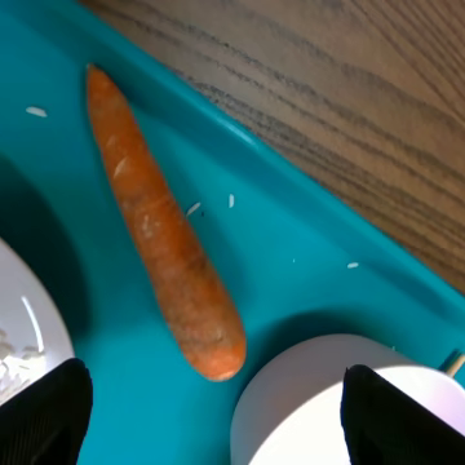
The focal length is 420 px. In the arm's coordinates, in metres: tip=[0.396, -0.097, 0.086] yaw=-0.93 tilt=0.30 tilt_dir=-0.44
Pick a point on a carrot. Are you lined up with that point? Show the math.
Carrot: at (198, 309)
Where the gripper would land: (168, 271)
Gap right in the image ≈ 0.009 m
Gap up in the image ≈ -0.016 m
Image right, in the arm's axes = (cos(yaw), sin(yaw)) = (cos(-0.93), sin(-0.93)) = (0.598, -0.802)
Image up, in the arm's axes = (-sin(yaw), cos(yaw)) = (0.802, 0.598)
Move = gap right × image right + gap up × image up = 0.009 × (0.598, -0.802) + (-0.016) × (0.802, 0.598) = (-0.007, -0.017) m
New position = tip + move = (0.396, -0.097) + (-0.007, -0.017) = (0.389, -0.114) m
Length of the move = √((-0.007)² + (-0.017)²) = 0.018 m
Lined up (within 0.02 m)? 0.018 < 0.02, so yes
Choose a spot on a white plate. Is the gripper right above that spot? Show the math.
White plate: at (17, 305)
Where the gripper would land: (168, 271)
Gap right in the image ≈ -0.058 m
Gap up in the image ≈ -0.017 m
Image right, in the arm's axes = (cos(yaw), sin(yaw)) = (cos(-0.93), sin(-0.93)) = (0.598, -0.802)
Image up, in the arm's axes = (-sin(yaw), cos(yaw)) = (0.802, 0.598)
Move = gap right × image right + gap up × image up = -0.058 × (0.598, -0.802) + (-0.017) × (0.802, 0.598) = (-0.048, 0.036) m
New position = tip + move = (0.396, -0.097) + (-0.048, 0.036) = (0.348, -0.061) m
Length of the move = √((-0.048)² + 0.036²) = 0.060 m
Lined up (within 0.02 m)? 0.060 ≥ 0.02, so no
